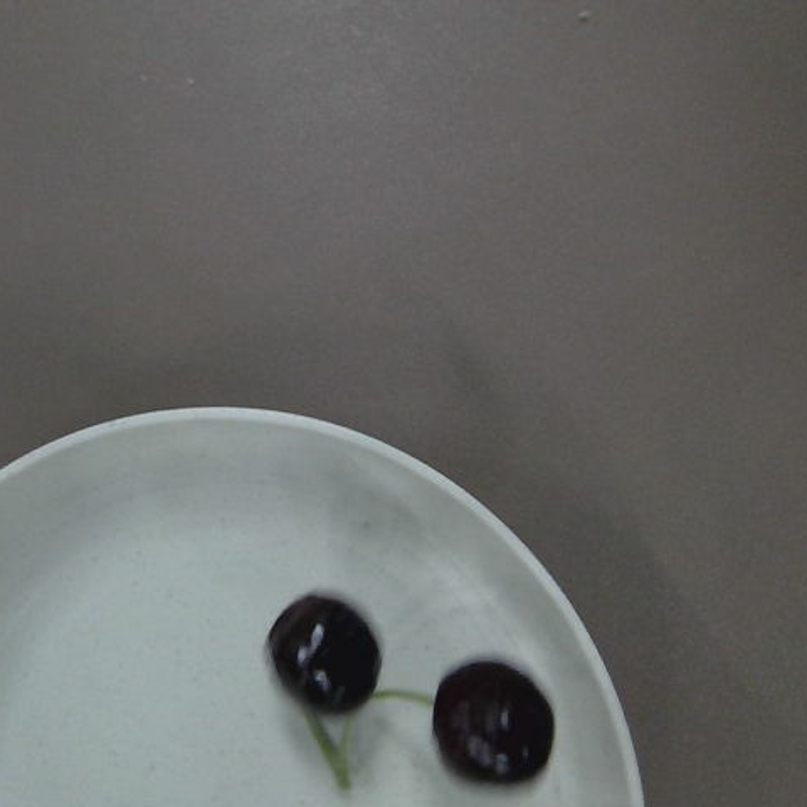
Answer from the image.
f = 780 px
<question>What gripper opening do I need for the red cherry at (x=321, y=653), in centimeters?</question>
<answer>About 3.0 centimeters, judging by the image.</answer>
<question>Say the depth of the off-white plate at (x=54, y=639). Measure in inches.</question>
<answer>Depth: 8.1 inches.</answer>
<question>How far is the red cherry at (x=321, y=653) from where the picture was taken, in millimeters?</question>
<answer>I'd say 194 millimeters.</answer>
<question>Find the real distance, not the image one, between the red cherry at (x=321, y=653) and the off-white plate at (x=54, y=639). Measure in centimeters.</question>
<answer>~7.1 centimeters</answer>
